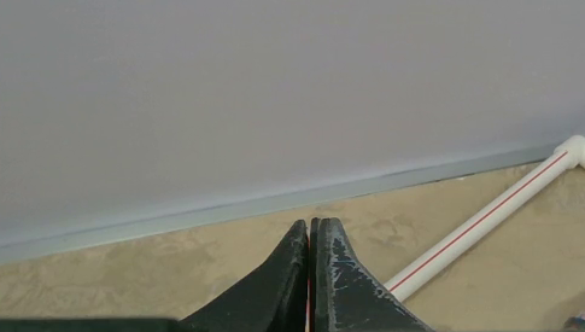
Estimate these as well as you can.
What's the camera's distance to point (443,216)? 23.6 inches from the camera.
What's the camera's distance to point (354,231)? 23.3 inches from the camera.
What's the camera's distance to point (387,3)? 18.0 inches from the camera.
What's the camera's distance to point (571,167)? 25.0 inches from the camera.
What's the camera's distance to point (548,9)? 19.7 inches from the camera.
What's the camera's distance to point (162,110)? 19.7 inches from the camera.
